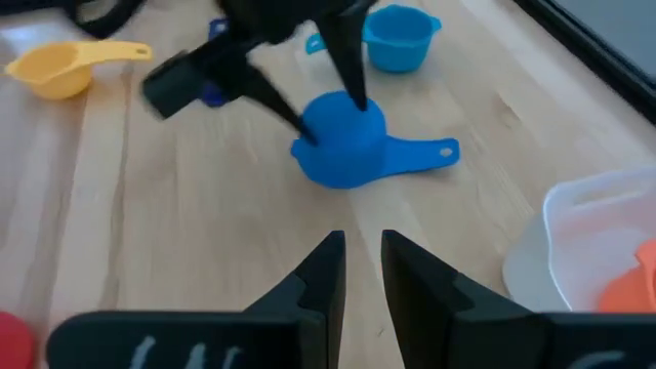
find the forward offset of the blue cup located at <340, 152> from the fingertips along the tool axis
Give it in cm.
14.3 cm.
